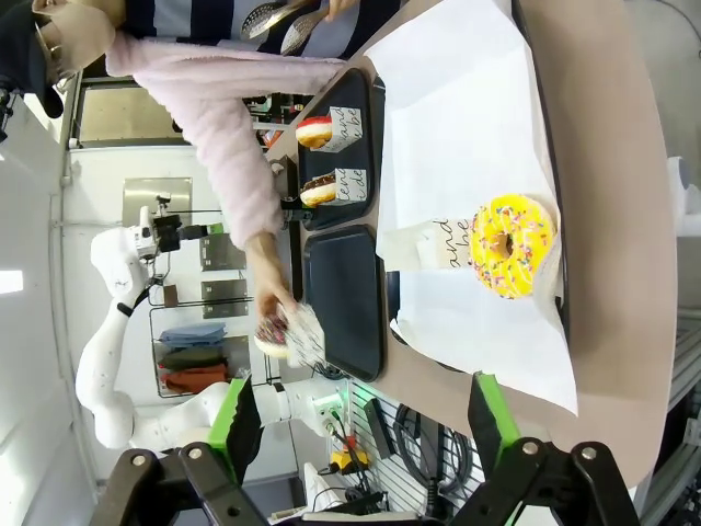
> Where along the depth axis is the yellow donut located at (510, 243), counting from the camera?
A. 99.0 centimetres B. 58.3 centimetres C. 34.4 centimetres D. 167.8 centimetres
C
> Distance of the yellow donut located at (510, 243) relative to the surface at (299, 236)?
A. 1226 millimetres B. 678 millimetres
B
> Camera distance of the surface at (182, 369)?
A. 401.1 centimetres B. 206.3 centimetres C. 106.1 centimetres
A
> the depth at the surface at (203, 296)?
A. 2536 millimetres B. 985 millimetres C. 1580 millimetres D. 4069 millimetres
D
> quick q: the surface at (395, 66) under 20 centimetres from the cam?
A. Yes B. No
B
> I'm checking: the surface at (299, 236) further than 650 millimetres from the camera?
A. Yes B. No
A
